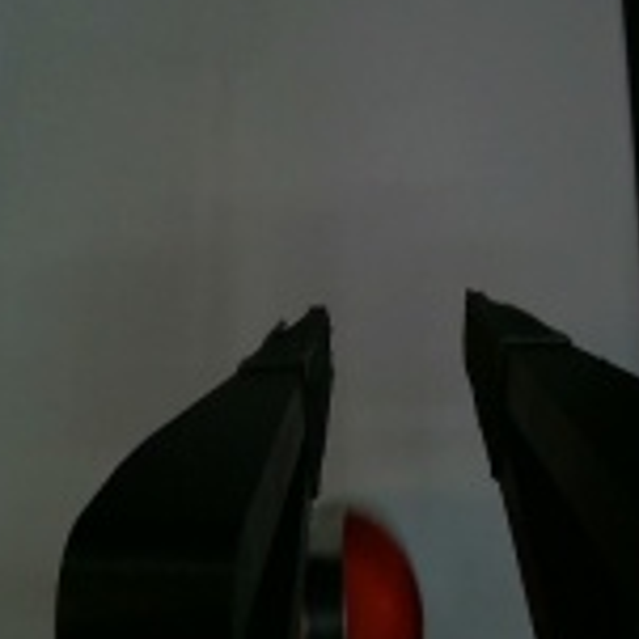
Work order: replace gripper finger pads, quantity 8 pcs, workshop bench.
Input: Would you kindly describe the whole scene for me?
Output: This is a dim, slightly blurry view from a gripper, with two dark fingers reaching in from the bottom of the frame. A rounded object with red, black and pale parts is partly visible between them. The background is a plain, greyish surface with a dark strip at the upper right edge.
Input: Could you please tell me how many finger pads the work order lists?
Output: The work order lists 8 pcs.
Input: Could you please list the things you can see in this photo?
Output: Gripper fingers, a rounded object, a pale surface
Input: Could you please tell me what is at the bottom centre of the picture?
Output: It is a rounded object with a red right side and black and pale parts on its left, though I can't tell exactly what it is.
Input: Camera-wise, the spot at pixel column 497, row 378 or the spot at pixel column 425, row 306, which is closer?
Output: The spot at pixel column 497, row 378
